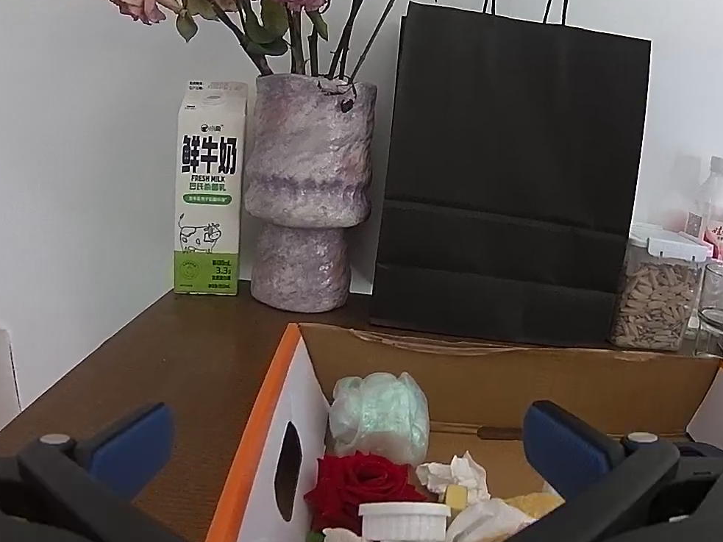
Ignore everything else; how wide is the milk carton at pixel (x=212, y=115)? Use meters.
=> 0.070 m
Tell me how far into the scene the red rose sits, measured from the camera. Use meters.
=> 0.258 m
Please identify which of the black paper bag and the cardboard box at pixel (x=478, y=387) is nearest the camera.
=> The cardboard box
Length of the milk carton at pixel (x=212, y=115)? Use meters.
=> 0.231 m
